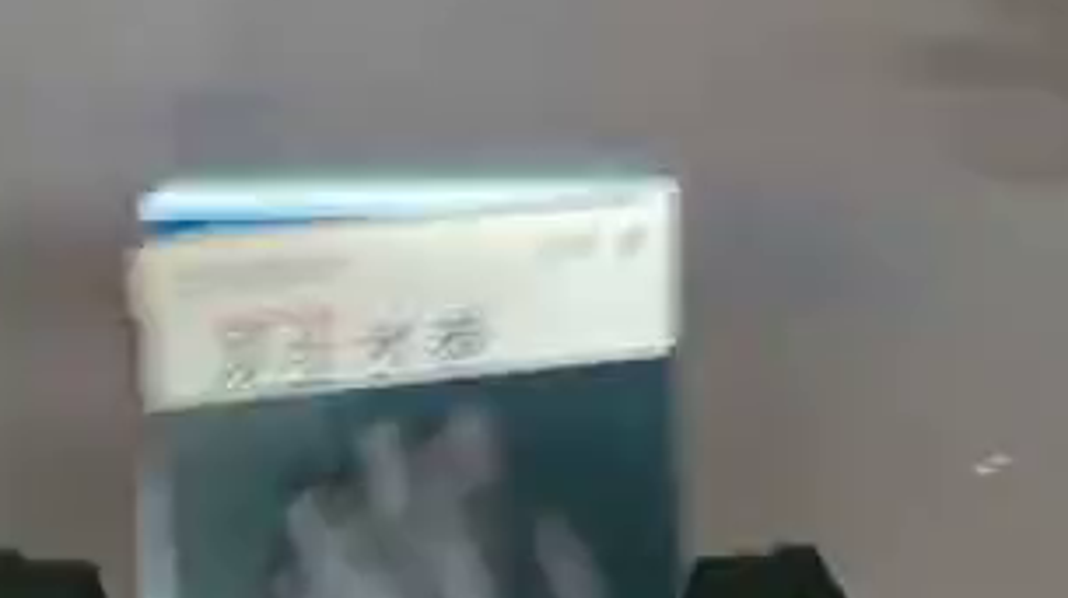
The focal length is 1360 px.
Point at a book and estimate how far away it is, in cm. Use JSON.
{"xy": [414, 487], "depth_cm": 42.7}
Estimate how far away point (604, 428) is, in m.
0.439
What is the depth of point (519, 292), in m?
0.436
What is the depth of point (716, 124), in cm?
49.9
